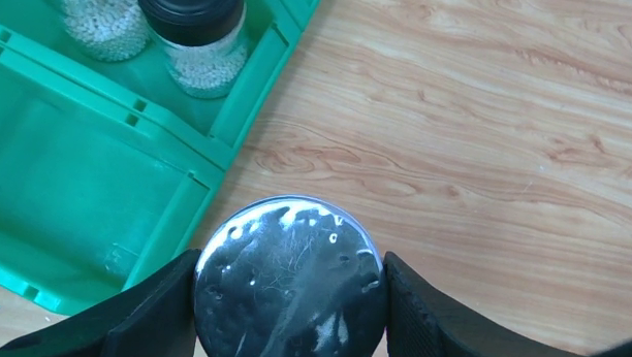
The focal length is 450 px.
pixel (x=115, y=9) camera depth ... 29.1 cm
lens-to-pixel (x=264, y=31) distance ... 33.3 cm
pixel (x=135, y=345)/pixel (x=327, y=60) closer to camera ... Pixel (x=135, y=345)
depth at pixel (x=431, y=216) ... 35.8 cm
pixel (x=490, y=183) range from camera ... 37.0 cm
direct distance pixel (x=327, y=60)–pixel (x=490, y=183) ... 16.8 cm
